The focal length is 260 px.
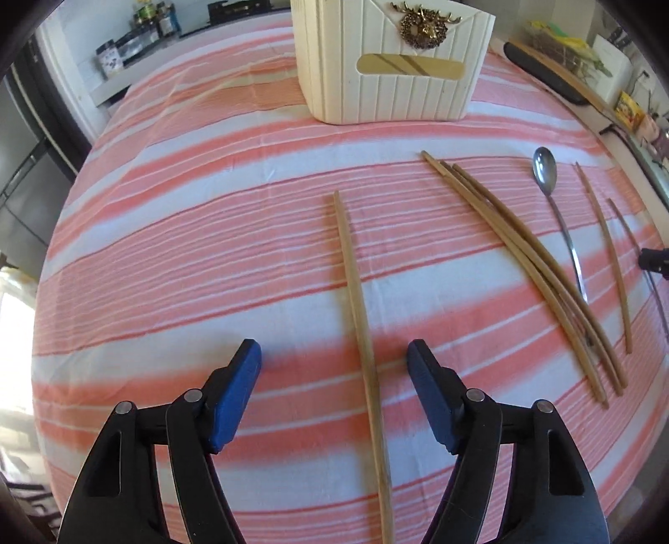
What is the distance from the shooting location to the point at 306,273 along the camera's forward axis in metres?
0.134

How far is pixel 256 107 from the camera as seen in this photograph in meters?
0.203

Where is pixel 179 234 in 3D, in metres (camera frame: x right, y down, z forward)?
(-0.100, -0.028, 0.148)

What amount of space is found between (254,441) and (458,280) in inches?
5.28

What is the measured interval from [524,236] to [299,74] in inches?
9.83

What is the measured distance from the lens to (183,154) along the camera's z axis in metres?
0.180

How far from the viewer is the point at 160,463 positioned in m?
0.089

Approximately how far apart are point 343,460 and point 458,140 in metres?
0.242

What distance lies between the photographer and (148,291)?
0.431ft

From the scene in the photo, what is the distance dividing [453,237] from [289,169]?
0.380 ft

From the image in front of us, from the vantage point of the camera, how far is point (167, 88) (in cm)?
27.0

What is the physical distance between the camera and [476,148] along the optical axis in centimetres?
17.8

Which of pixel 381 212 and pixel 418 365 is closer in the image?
pixel 418 365

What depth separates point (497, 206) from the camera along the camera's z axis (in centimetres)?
14.9

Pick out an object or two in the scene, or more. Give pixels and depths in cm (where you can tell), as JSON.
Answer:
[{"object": "metal spoon", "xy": [560, 213]}, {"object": "single wooden chopstick", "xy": [356, 301], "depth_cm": 12.8}, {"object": "fridge", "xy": [25, 167]}, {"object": "white utensil holder", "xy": [393, 62], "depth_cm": 13.8}]

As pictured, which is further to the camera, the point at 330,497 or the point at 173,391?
the point at 173,391

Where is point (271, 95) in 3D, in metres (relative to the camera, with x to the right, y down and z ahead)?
(-0.062, -0.187, 0.214)

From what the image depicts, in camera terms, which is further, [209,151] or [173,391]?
[209,151]
